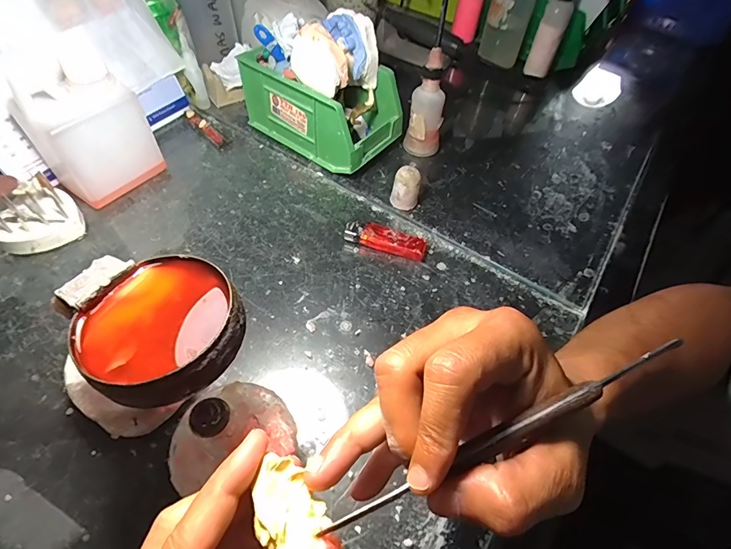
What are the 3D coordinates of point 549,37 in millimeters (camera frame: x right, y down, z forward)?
(250, -323, 544)

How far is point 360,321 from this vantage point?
35.3 centimetres

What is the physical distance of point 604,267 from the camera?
405mm

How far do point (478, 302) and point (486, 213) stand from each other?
0.382 ft

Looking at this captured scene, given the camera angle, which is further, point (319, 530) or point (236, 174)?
point (236, 174)

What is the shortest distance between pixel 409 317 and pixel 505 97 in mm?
459

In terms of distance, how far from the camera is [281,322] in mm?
347

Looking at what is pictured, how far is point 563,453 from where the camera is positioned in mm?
163

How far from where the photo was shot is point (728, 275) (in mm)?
1385

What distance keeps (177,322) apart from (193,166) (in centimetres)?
31.3

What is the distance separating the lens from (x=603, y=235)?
43.0 centimetres

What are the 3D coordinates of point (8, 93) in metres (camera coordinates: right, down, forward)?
(-0.332, -0.168, 0.371)

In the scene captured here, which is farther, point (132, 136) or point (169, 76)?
point (169, 76)

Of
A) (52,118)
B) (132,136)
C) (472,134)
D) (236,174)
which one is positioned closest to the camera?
(52,118)

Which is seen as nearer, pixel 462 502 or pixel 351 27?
pixel 462 502

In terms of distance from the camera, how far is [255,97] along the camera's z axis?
46.8cm

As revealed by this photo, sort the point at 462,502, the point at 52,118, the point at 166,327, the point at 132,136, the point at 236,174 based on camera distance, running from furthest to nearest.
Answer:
the point at 236,174, the point at 132,136, the point at 52,118, the point at 166,327, the point at 462,502

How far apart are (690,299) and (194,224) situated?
439 mm

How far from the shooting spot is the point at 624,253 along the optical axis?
41.6 centimetres

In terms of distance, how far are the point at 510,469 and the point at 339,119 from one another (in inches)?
13.80

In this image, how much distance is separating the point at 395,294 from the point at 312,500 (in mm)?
224

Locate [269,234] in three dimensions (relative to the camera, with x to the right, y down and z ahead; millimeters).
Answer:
(-97, -41, 404)

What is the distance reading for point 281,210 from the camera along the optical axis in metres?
0.425
